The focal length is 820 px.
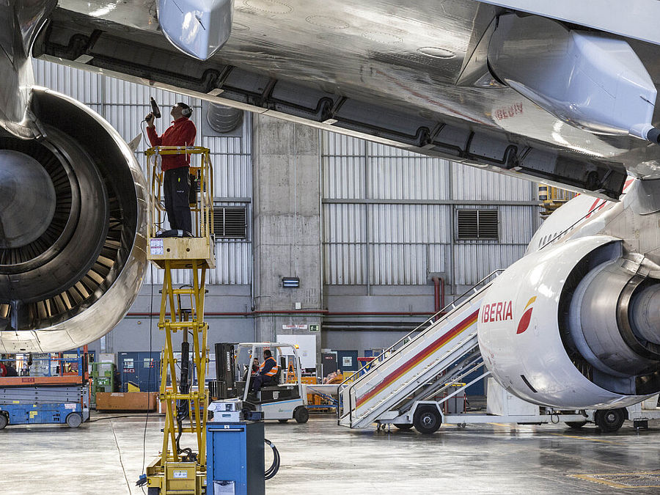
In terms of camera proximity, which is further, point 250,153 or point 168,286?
point 250,153

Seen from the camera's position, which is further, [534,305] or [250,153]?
[250,153]

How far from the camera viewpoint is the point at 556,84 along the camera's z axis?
11.7ft

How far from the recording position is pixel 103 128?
5371 mm

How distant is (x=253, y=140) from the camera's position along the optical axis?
31.7 metres

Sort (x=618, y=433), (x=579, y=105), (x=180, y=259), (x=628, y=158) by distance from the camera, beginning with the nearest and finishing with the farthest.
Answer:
(x=579, y=105)
(x=628, y=158)
(x=180, y=259)
(x=618, y=433)

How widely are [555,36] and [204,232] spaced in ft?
25.3

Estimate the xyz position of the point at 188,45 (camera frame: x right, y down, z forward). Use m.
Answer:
(-0.46, -0.66, 2.67)

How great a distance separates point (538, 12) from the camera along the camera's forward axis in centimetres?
324

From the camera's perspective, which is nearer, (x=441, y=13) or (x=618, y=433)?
(x=441, y=13)

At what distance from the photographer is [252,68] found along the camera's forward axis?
5.57 m

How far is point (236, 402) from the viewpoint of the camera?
1159 centimetres

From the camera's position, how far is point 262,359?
29492mm

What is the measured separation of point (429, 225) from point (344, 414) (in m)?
12.7

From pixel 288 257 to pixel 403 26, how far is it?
26199mm

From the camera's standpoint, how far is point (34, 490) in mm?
12114

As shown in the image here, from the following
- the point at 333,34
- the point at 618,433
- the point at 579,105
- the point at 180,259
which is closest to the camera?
the point at 579,105

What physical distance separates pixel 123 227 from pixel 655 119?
3.35m

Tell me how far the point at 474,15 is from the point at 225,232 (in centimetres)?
2799

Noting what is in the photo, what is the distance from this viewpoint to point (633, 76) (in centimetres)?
337

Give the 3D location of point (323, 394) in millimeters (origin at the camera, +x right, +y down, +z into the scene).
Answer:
(-231, 4777, 26774)

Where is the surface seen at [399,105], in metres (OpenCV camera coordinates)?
(0.52, -1.07, 6.27)

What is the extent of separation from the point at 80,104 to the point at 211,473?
21.9 ft
